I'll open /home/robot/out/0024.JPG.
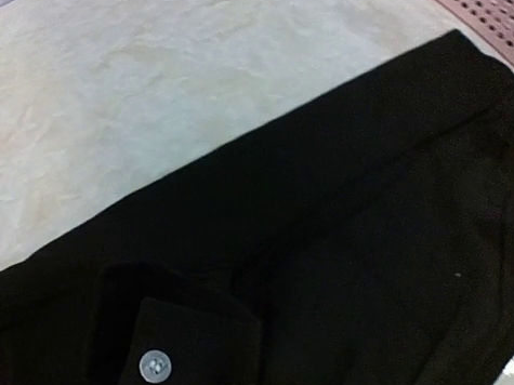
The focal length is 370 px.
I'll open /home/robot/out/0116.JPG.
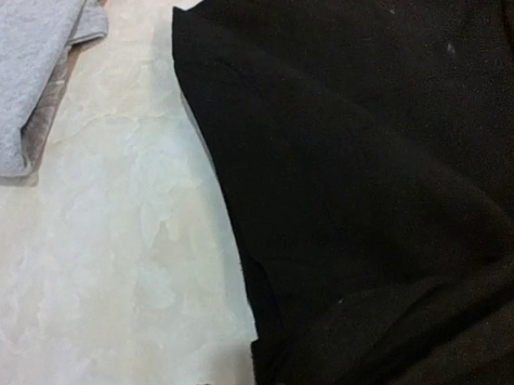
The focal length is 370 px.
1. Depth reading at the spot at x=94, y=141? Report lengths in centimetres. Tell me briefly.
19.6 centimetres, roughly.
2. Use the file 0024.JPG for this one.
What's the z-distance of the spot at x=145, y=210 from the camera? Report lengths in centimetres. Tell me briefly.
Looks like 24.6 centimetres.
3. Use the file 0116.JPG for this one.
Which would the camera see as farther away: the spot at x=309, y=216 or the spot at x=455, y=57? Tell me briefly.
The spot at x=455, y=57, I'd say.
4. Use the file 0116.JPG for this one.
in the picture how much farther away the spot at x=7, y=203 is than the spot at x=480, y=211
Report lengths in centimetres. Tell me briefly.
It's 4.1 centimetres deeper.
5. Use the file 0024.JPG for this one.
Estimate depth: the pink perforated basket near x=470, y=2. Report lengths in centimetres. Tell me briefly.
Estimated at 36.8 centimetres.
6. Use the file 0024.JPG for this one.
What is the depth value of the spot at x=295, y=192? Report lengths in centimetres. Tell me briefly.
26.4 centimetres from the camera.
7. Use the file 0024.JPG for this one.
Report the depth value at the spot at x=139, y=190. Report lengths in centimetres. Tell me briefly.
25.1 centimetres or so.
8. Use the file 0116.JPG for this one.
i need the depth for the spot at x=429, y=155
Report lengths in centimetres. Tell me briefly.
The camera is 15.9 centimetres from the spot at x=429, y=155.
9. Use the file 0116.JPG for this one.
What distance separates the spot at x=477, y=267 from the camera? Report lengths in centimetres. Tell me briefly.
Estimated at 14.2 centimetres.
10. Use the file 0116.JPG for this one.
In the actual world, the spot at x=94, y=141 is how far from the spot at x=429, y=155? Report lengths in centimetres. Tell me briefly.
About 17.7 centimetres.
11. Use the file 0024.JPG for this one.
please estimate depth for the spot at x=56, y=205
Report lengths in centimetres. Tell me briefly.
The spot at x=56, y=205 sits about 25.0 centimetres away.
